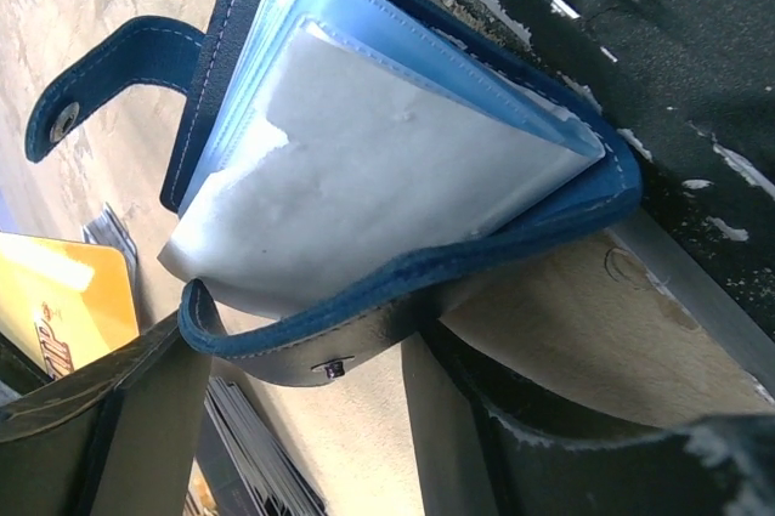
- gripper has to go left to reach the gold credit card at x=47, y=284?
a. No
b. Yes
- b.
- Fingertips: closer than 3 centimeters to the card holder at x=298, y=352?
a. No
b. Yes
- a.
